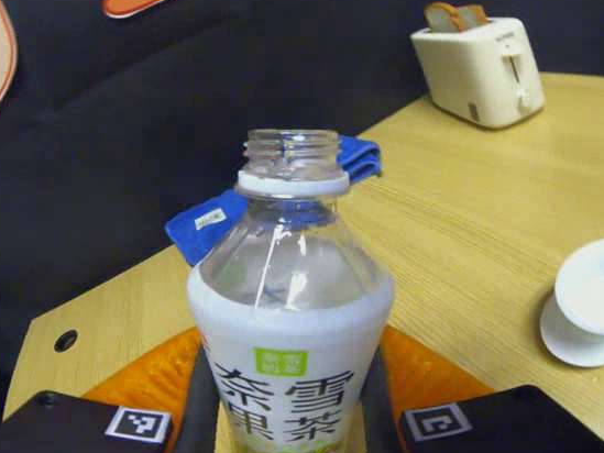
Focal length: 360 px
Q: When you look at this photo, can you tell me which of the two, the surface at (189, 3) or the surface at (140, 236), is positioned farther away from the camera that took it?
[A] the surface at (140, 236)
[B] the surface at (189, 3)
A: A
Q: Identify the one closer to the camera: the surface at (37, 28) or the surface at (102, 227).
[A] the surface at (102, 227)
[B] the surface at (37, 28)
A: B
Q: Which is farther from the spot the photo was taken from, the surface at (222, 31) or the surface at (270, 316)?
[A] the surface at (222, 31)
[B] the surface at (270, 316)
A: A
Q: Is the surface at (329, 23) more than 0.2 metres from where the picture was taken?
[A] No
[B] Yes
A: B
Q: The surface at (37, 28) is how far from the surface at (189, 3)?
[A] 0.210 metres
[B] 0.393 metres
A: A
